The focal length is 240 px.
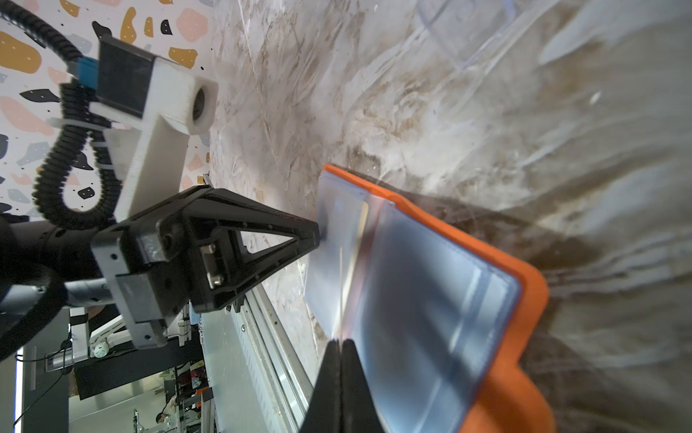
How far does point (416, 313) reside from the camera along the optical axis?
0.106 m

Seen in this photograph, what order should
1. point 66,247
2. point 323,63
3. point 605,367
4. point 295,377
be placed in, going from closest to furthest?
point 605,367 < point 66,247 < point 323,63 < point 295,377

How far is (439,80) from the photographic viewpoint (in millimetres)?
108

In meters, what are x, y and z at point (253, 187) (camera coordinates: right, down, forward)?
(-0.117, -0.033, 0.323)

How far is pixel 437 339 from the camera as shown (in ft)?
0.321

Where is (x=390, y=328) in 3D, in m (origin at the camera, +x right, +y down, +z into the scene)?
(0.024, 0.052, 0.119)

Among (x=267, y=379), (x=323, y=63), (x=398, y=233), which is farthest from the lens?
(x=267, y=379)

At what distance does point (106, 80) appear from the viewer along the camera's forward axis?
119mm

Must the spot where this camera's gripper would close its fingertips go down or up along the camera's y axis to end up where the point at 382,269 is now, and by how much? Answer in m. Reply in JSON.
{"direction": "up", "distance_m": 0.024}

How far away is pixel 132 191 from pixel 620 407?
0.210 meters

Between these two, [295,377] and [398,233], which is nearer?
[398,233]

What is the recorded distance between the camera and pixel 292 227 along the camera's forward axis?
15.9cm

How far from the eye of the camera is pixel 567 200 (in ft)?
0.249

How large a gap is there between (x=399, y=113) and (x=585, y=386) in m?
0.121

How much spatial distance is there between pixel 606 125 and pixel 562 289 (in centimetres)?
4.7

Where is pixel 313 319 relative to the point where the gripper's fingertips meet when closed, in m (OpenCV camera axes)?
(-0.024, 0.033, 0.113)

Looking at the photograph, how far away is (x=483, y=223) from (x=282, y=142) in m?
0.201

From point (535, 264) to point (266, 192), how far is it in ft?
0.840

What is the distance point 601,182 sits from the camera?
7.0 cm

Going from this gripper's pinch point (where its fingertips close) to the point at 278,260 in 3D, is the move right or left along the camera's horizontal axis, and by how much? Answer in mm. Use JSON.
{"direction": "left", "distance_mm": 43}

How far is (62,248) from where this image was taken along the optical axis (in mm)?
137

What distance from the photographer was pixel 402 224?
11.5 cm

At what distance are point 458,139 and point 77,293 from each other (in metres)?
0.219

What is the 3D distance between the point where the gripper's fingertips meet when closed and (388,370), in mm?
41

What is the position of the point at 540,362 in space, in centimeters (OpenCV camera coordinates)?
(6.8, 4.8, 8.3)

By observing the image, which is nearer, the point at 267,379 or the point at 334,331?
the point at 334,331

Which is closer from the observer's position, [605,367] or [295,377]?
[605,367]
